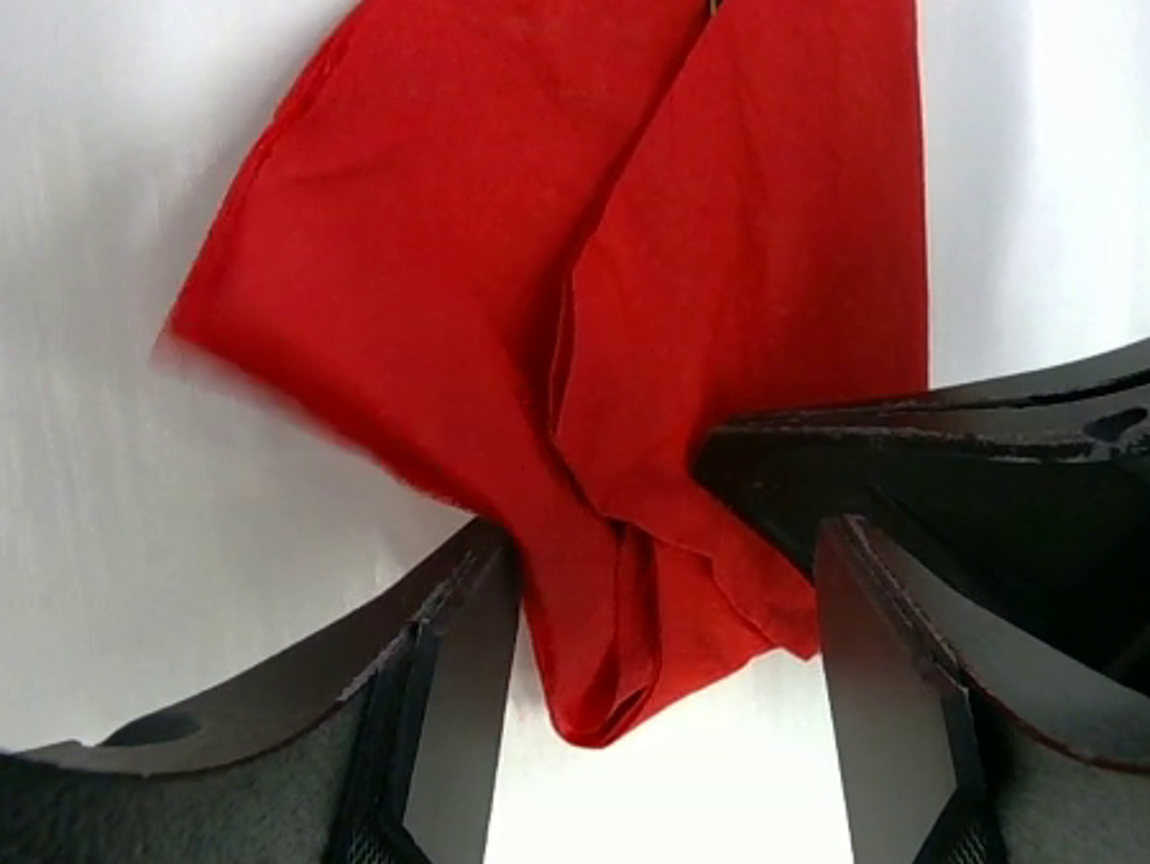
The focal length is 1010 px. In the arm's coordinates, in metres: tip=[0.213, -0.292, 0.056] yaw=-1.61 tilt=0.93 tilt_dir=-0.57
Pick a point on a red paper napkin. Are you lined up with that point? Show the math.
Red paper napkin: pixel (537, 233)
Spot straight below the gripper: (548, 512)
Error right in the picture ≈ 0.000 m
Error up in the picture ≈ 0.049 m
Picture right, in the arm's axes = (cos(yaw), sin(yaw)) = (cos(-1.61), sin(-1.61)) = (-0.039, -0.999)
Picture up, in the arm's axes = (-sin(yaw), cos(yaw)) = (0.999, -0.039)
Move = error right · picture right + error up · picture up = 0.000 · (-0.039, -0.999) + 0.049 · (0.999, -0.039) = (0.049, -0.002) m
New position = tip + move = (0.213, -0.292) + (0.049, -0.002) = (0.262, -0.294) m
Length of the move = √(0.049² + (-0.002)²) = 0.049 m
Lined up (within 0.02 m)? 0.049 ≥ 0.02, so no
